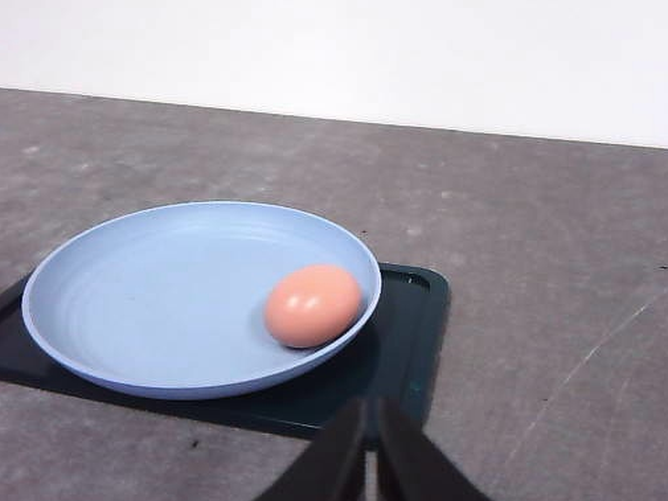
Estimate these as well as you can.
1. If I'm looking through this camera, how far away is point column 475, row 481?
The depth is 10.4 inches.
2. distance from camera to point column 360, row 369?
Close to 12.8 inches.
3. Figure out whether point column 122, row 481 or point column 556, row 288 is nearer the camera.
Point column 122, row 481 sits closer.
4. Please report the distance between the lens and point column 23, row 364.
Roughly 12.9 inches.
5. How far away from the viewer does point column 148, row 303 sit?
It's about 14.7 inches away.
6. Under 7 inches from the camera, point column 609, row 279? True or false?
False.
